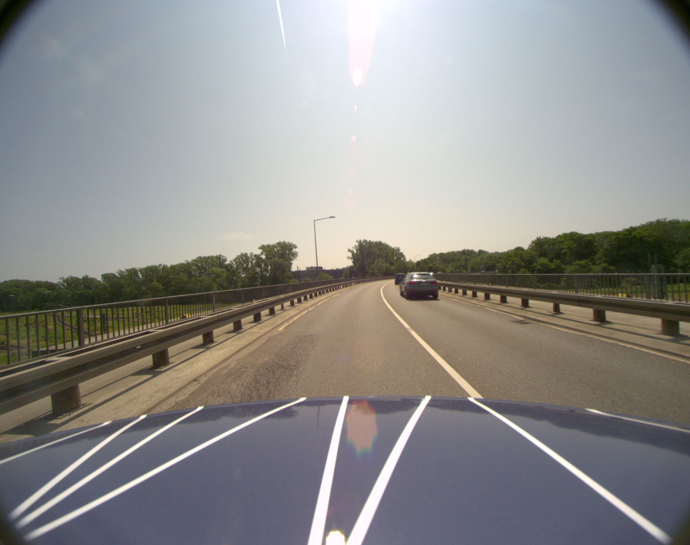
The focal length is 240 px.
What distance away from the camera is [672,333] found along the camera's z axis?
14.0ft

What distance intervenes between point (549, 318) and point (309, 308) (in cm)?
931

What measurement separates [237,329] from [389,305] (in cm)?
832

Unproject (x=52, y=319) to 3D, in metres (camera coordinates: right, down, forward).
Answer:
(-5.80, 0.87, 4.77)

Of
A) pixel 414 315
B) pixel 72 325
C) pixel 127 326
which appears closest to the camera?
pixel 72 325

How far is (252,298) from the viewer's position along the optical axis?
13630 mm

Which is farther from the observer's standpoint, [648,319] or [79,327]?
[79,327]

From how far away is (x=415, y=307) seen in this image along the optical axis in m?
12.0

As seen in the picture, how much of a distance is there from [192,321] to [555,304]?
11639 mm

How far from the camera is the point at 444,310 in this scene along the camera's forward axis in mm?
10671

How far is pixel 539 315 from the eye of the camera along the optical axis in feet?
26.4

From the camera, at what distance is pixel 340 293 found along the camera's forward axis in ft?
70.0

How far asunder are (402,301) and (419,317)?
5.26 m

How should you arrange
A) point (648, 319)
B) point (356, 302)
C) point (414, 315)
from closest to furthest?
point (648, 319) → point (414, 315) → point (356, 302)

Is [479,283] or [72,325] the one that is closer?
[72,325]

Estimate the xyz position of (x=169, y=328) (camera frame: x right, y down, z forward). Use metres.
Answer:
(-5.62, 1.70, 7.69)

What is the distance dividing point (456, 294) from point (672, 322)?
10938 millimetres

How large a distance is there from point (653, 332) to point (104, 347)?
12.8m

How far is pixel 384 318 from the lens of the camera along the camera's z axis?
30.5ft

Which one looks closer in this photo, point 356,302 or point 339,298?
point 356,302

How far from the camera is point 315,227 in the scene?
1167 inches

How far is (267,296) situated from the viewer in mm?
15556

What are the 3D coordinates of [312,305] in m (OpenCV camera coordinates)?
(-1.79, 1.62, 12.82)
